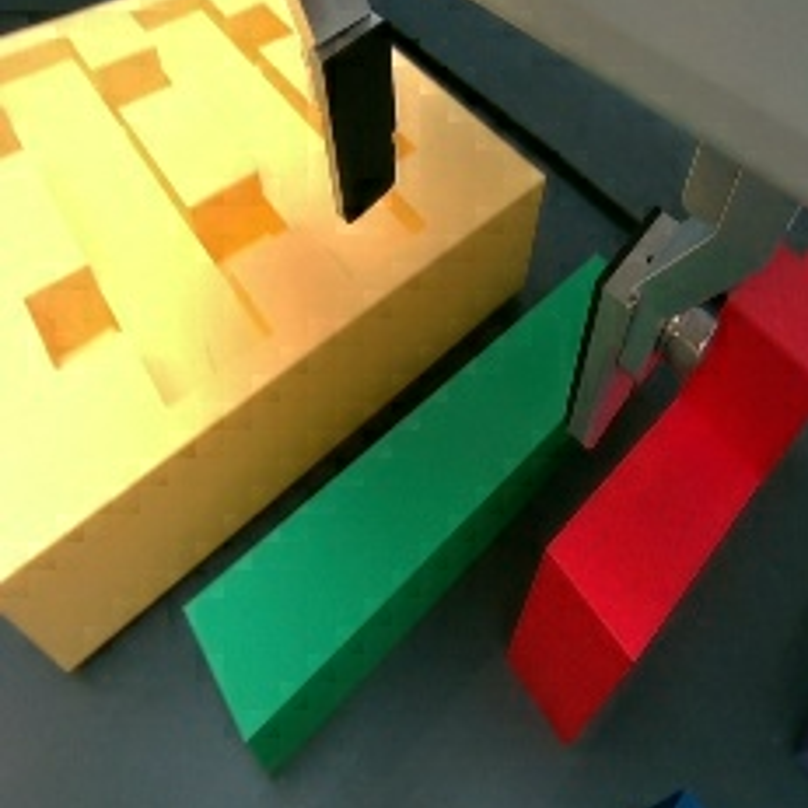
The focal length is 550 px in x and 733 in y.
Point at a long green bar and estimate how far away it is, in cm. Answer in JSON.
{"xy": [295, 627], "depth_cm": 16.1}
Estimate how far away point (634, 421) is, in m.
0.252
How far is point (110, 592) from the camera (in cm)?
17.7
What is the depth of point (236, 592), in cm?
16.5
